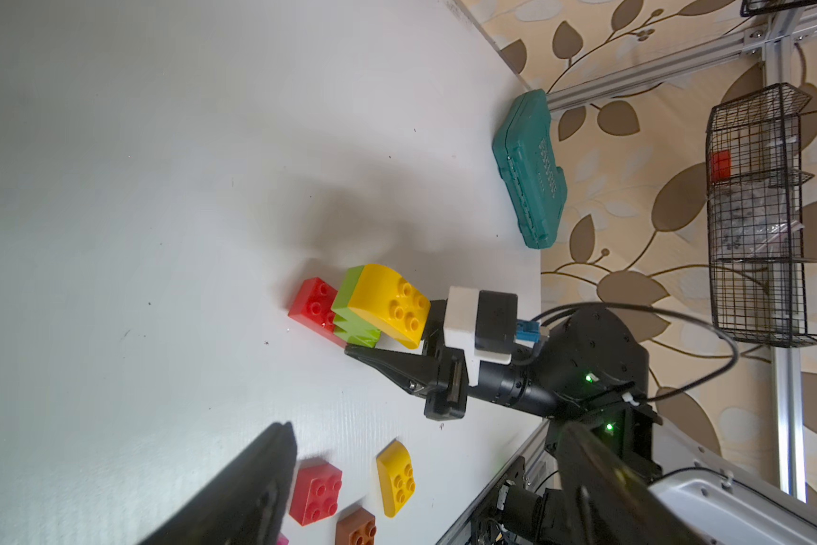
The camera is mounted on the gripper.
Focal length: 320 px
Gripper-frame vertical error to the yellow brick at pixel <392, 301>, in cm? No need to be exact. The up/down offset of the yellow brick at pixel <392, 301> from the tool axis, in the end effector's frame, is 4 centimeters down.
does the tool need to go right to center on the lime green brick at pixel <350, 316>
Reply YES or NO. NO.
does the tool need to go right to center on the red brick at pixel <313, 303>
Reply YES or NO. NO.
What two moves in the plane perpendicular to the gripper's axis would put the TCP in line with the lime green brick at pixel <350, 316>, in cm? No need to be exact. To line the gripper up with the lime green brick at pixel <350, 316> in its own frame, it should move 6 centimeters to the left and 5 centimeters down.
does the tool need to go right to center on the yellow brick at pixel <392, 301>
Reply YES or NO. NO.
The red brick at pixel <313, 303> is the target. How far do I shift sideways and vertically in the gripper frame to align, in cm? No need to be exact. The in-plane displacement from the gripper axis to the red brick at pixel <313, 303> amounts to 9 centimeters to the left and 6 centimeters down.
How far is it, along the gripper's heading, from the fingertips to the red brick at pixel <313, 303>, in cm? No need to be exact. Projected onto the approach axis, the distance from the fingertips to the red brick at pixel <313, 303> comes to 15 centimeters.
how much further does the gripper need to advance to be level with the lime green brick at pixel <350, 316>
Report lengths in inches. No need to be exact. Only counting the approach direction, the lime green brick at pixel <350, 316> is forward of the fingertip plane by 5 inches.
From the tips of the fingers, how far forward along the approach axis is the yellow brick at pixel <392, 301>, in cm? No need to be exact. In the gripper's forward direction, the gap from the tips to the yellow brick at pixel <392, 301> measures 13 centimeters.
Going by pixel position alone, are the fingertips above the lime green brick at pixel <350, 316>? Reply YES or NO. NO.
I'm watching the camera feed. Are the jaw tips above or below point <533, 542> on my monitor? The jaw tips appear above point <533, 542> in the camera image.
